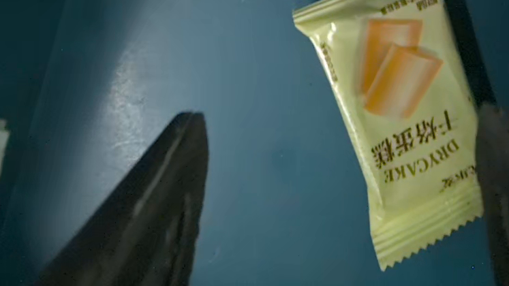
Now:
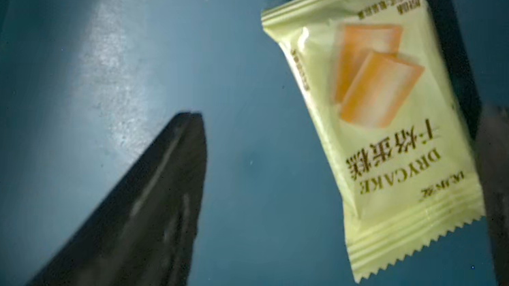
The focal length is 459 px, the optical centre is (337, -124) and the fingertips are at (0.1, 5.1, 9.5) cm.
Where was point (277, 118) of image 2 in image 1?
[305, 111]
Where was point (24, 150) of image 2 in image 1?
[74, 143]
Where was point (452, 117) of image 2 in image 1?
[468, 109]
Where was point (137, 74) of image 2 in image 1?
[177, 70]
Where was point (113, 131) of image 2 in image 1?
[154, 125]
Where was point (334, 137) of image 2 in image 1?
[360, 127]
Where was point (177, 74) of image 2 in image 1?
[213, 70]
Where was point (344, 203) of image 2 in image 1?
[369, 193]
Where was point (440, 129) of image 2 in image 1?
[458, 120]
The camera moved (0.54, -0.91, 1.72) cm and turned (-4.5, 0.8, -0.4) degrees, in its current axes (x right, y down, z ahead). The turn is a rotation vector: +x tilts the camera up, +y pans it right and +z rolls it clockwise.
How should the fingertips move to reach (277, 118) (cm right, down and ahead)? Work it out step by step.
Match in image 1: (305, 111)
Lens distortion: small
With the camera's turn undone = (305, 111) rotated by (4.5, -0.8, 0.4) degrees = (298, 67)
Shift in y = 67 − 118 = -51 px
Pixels from centre = 67 − (-124) = 191 px
Depth = (focal length × move down − pixels from centre × move ahead) ÷ shift = (459 × (-0.91) − 191 × 1.72) ÷ (-51) = (-417.69 − 328.52) ÷ (-51) = -746.21 ÷ (-51) = 14.6 cm
Right of the camera ≈ -1.9 cm
Down from the camera ≈ 7.2 cm
From the fingertips = (right, down, depth) − fingertips = (-1.9, 7.2, 14.6) − (0.1, 5.1, 9.5) = (-2.0, 2.1, 5.1) cm
Between the fingers? no
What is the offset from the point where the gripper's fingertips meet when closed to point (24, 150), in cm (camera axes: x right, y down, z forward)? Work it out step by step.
Match in image 1: (74, 143)
Lens distortion: small
With the camera's turn undone = (74, 143) rotated by (4.5, -0.8, 0.4) degrees = (75, 97)
Shift in y = 97 − 150 = -53 px
Pixels from centre = 97 − (-124) = 221 px
Depth = (focal length × move down − pixels from centre × move ahead) ÷ shift = (459 × (-0.91) − 221 × 1.72) ÷ (-53) = (-417.69 − 380.12) ÷ (-53) = -797.81 ÷ (-53) = 15.1 cm
Right of the camera ≈ -10.4 cm
Down from the camera ≈ 8.4 cm
From the fingertips = (right, down, depth) − fingertips = (-10.4, 8.4, 15.1) − (0.1, 5.1, 9.5) = (-10.5, 3.3, 5.6) cm
Between the fingers? no
